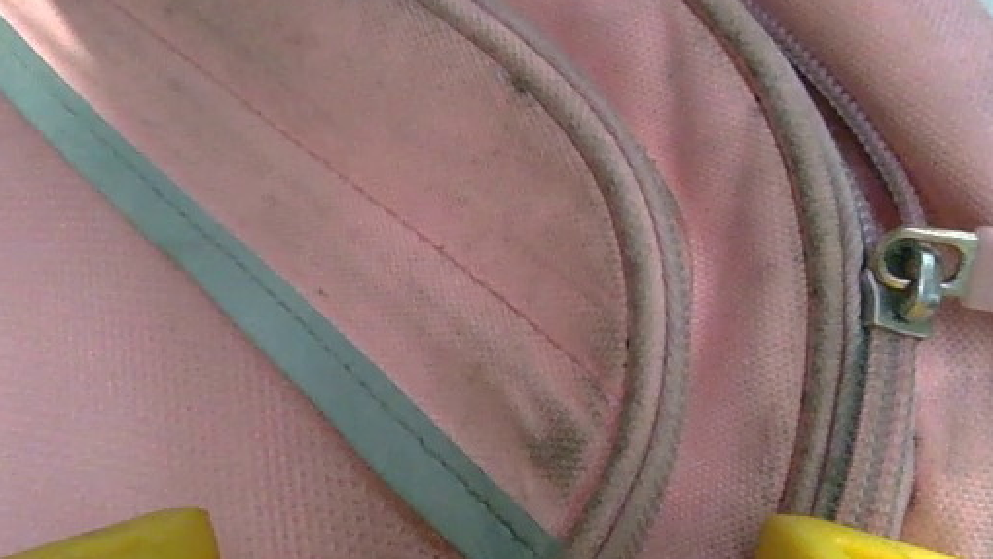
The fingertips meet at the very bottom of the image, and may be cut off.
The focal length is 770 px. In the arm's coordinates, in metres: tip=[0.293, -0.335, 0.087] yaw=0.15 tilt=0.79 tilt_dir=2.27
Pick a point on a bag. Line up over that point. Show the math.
Bag: at (398, 187)
Where the gripper would land: (513, 547)
Gap right in the image ≈ -0.020 m
Gap up in the image ≈ 0.053 m
Image right, in the arm's axes = (cos(yaw), sin(yaw)) = (cos(0.15), sin(0.15)) = (0.989, 0.149)
Image up, in the arm's axes = (-sin(yaw), cos(yaw)) = (-0.149, 0.989)
Move = gap right · image right + gap up · image up = -0.020 · (0.989, 0.149) + 0.053 · (-0.149, 0.989) = (-0.028, 0.049) m
New position = tip + move = (0.293, -0.335) + (-0.028, 0.049) = (0.265, -0.286) m
Distance to move = √((-0.028)² + 0.049²) = 0.056 m
Lined up already (within 0.02 m)? 0.056 ≥ 0.02, so no
